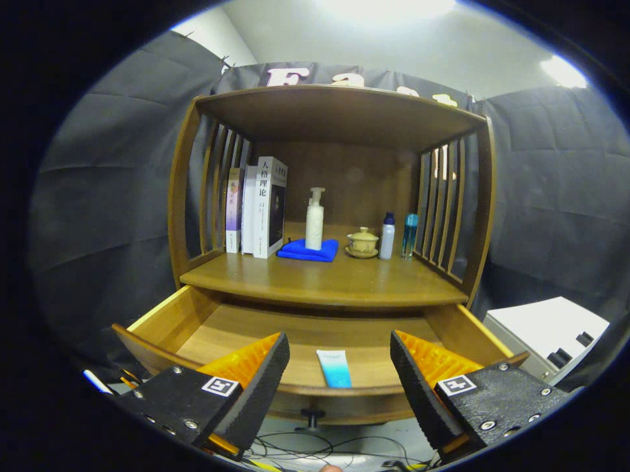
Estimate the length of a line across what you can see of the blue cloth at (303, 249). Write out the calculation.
Real span: about 14.1 cm
Edge pixels: (280, 249), (337, 250)
Apparent span = sqrt((337 - 280)^2 + (250 - 249)^2) = 57 px
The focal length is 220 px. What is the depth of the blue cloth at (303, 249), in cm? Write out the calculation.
Distance = focal length * real span / apparent span = 220 * 14.1 / 57 = 54.4 cm
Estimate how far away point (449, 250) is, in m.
0.407
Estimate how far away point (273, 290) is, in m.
0.323
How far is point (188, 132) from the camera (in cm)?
25.0
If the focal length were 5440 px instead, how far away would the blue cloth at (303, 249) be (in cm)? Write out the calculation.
Distance = focal length * real span / apparent span = 5440 * 14.1 / 57 = 1345.7 cm
